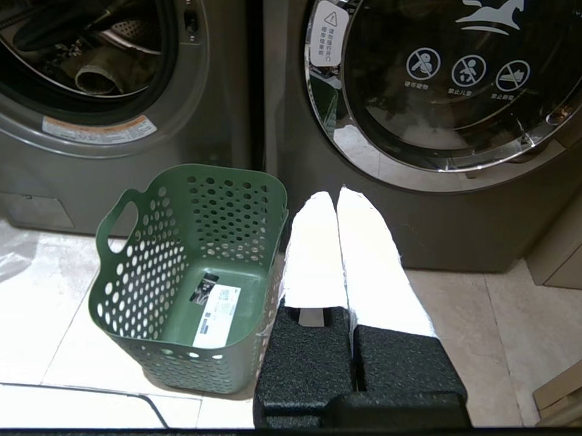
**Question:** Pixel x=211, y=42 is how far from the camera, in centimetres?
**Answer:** 66.6 centimetres

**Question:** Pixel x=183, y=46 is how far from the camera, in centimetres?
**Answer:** 70.6 centimetres

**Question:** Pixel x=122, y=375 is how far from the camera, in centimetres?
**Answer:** 82.0 centimetres

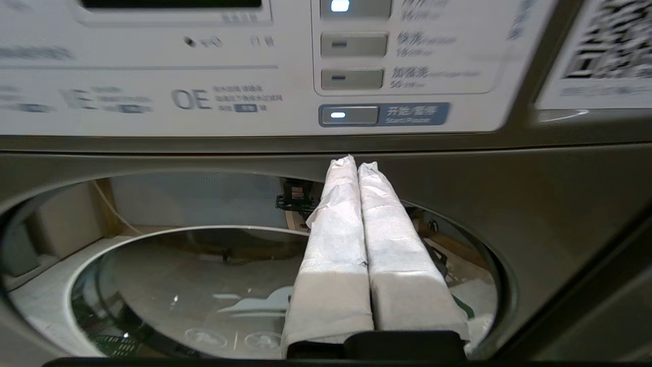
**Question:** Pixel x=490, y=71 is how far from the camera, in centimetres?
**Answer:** 15.1 centimetres

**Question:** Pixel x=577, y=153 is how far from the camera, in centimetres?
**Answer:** 19.4 centimetres

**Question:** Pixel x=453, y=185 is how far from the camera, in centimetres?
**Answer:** 21.1 centimetres

